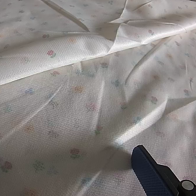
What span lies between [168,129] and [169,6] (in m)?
0.229

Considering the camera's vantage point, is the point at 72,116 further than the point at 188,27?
No

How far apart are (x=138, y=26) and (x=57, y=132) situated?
0.158 metres

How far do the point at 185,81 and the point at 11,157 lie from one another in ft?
0.581

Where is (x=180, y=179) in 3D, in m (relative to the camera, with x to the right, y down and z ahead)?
(0.065, 0.059, 0.115)

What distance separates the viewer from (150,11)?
24.5 cm

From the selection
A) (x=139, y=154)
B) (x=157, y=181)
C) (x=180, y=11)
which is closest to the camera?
(x=157, y=181)

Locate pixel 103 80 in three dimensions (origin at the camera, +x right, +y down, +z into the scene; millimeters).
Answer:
(5, -15, 156)

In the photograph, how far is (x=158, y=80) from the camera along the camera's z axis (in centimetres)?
16.9

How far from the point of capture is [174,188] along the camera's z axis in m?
0.073

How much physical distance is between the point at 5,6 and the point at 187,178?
12.05 inches

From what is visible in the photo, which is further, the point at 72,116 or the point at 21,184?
the point at 72,116

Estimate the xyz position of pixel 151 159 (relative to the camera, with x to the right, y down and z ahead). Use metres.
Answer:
(0.033, 0.035, 0.099)

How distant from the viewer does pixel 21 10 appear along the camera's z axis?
8.45 inches

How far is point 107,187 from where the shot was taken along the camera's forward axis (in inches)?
4.16

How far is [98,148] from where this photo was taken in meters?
0.121

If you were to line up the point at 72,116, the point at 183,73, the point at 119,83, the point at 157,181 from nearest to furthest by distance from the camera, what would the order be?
the point at 157,181, the point at 72,116, the point at 119,83, the point at 183,73

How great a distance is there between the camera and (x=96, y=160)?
0.115 m

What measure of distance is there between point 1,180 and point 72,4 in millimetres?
240

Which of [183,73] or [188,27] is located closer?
[183,73]

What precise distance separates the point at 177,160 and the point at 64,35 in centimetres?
15.2

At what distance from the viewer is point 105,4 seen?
249 mm

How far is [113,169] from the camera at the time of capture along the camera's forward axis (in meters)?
0.114
